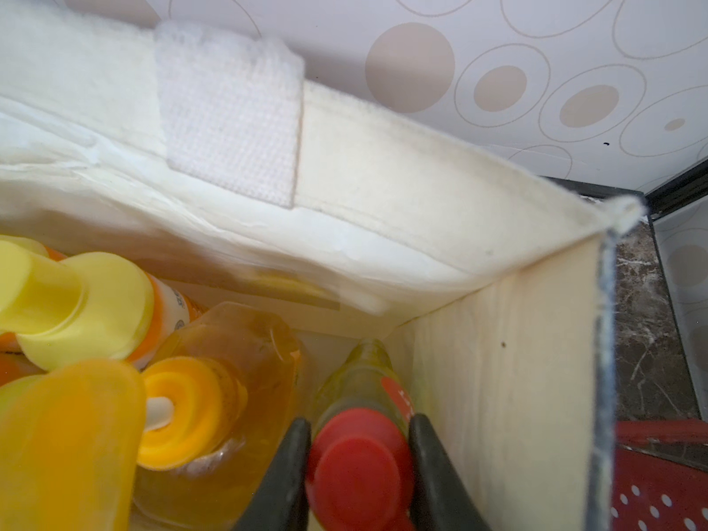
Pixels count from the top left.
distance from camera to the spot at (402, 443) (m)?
The camera is 0.08 metres from the spot at (402, 443).

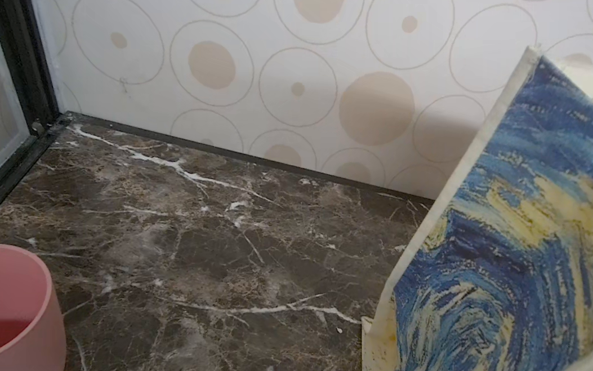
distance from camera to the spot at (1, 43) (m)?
The camera is 0.48 metres from the spot at (1, 43).

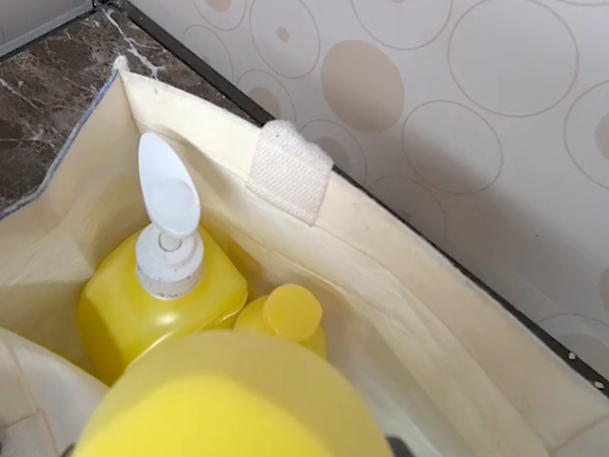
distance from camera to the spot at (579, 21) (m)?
The camera is 0.39 metres from the spot at (579, 21).

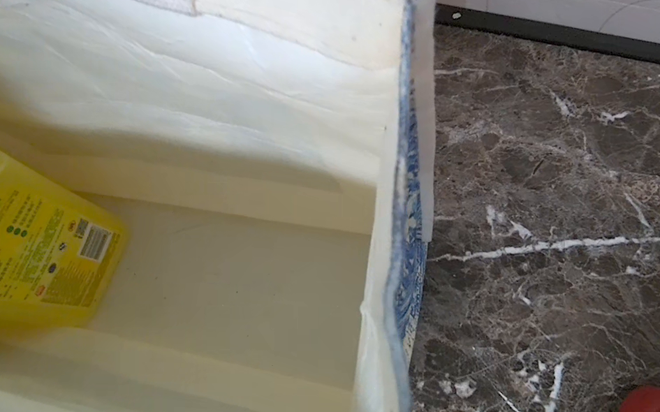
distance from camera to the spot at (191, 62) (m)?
The camera is 0.20 metres from the spot at (191, 62).

